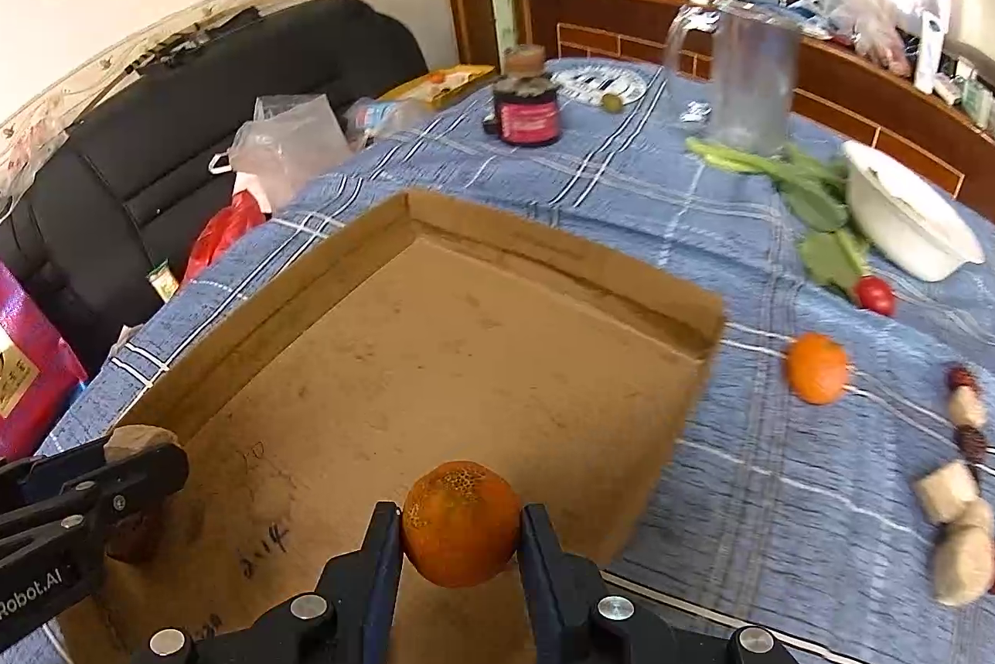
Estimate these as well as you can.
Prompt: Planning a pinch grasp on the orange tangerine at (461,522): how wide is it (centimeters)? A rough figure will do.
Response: 3cm

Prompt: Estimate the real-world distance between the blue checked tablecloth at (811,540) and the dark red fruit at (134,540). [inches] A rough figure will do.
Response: 12in

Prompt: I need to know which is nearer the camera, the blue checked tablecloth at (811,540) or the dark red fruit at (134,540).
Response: the blue checked tablecloth

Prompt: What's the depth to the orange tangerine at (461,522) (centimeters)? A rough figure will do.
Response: 10cm

